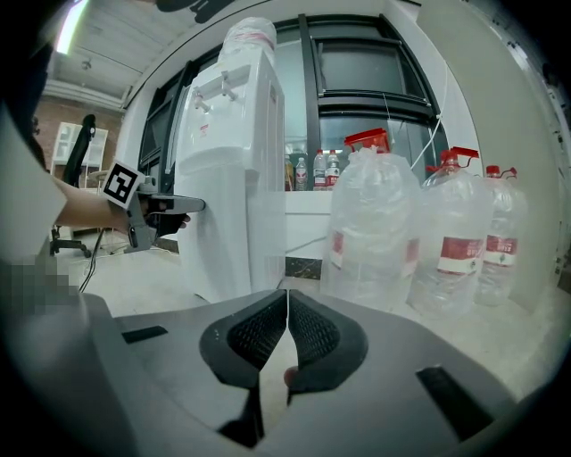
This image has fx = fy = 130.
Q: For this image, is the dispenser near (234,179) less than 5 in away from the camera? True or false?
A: false
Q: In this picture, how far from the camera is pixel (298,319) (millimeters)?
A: 86 mm
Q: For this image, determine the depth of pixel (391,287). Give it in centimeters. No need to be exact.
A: 25 cm
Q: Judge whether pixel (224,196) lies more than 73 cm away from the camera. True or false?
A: false
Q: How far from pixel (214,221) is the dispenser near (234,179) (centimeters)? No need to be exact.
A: 12 cm
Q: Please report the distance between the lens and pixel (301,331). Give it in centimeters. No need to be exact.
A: 8 cm
